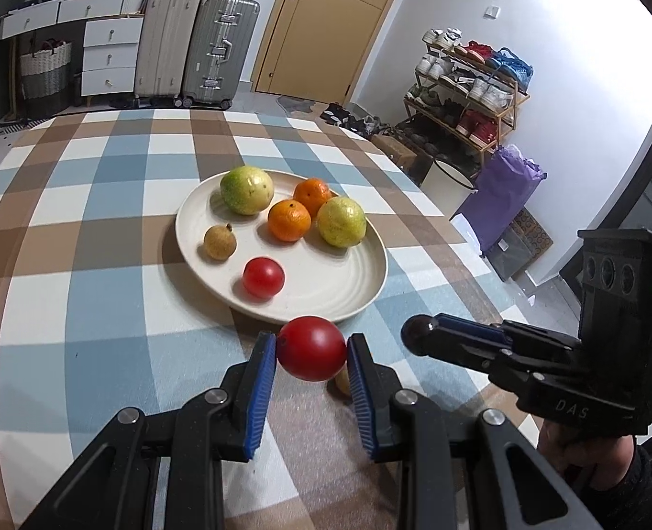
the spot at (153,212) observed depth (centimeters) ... 31.0
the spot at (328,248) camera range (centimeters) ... 37.2
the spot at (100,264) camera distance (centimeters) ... 23.5
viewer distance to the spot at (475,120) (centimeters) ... 158.5
